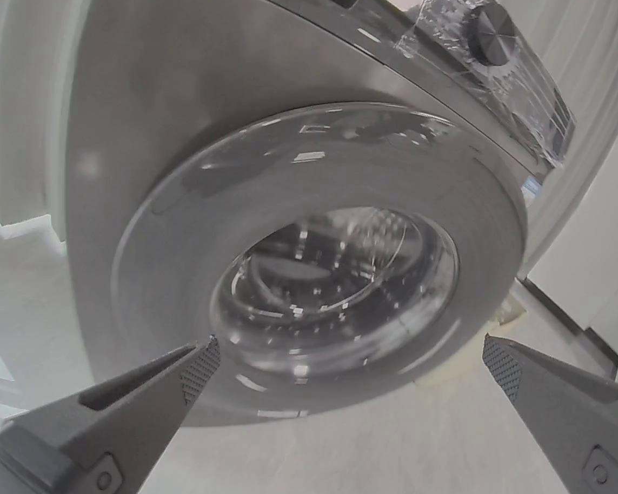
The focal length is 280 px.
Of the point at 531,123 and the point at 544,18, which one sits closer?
the point at 531,123

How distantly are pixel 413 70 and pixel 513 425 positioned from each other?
1.233 metres

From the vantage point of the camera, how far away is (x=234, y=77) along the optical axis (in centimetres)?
16.8

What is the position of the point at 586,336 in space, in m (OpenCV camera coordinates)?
(2.182, 0.842, 1.586)

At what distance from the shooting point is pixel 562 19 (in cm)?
61.1

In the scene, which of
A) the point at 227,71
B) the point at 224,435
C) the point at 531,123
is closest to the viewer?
the point at 227,71

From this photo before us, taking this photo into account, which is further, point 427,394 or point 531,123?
point 427,394

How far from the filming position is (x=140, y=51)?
14.0cm

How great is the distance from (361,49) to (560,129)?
34.3 centimetres

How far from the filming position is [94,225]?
0.692 ft

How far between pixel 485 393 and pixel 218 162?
122.1 centimetres

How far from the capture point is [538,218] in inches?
58.09

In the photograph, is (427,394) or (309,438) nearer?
(309,438)

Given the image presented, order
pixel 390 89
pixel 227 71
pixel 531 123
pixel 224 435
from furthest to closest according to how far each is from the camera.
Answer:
pixel 224 435, pixel 531 123, pixel 390 89, pixel 227 71

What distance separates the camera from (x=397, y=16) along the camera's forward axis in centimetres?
15.3

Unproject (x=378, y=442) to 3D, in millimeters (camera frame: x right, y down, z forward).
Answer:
(165, 524, 659)

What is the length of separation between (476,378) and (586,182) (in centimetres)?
184.6

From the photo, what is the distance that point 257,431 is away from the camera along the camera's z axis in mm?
593

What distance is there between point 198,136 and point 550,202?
2.069 metres

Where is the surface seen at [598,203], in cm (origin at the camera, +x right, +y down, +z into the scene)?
(224.9, -24.6, 147.9)

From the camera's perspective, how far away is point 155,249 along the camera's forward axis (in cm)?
20.4

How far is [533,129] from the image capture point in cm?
25.8

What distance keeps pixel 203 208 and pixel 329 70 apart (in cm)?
13.6
